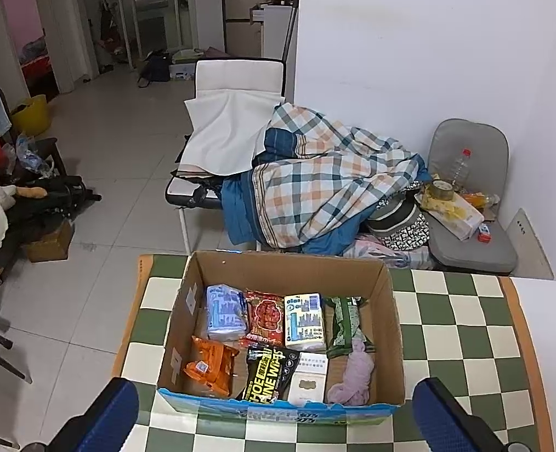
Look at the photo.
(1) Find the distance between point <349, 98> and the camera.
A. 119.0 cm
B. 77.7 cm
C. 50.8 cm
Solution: A
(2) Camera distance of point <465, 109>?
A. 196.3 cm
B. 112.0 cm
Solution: B
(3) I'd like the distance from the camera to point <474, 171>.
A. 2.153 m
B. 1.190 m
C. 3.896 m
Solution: B
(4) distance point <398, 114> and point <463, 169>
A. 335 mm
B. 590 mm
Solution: A
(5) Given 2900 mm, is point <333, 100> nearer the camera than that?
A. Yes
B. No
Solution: A
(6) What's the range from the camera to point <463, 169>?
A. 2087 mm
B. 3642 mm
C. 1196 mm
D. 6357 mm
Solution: C
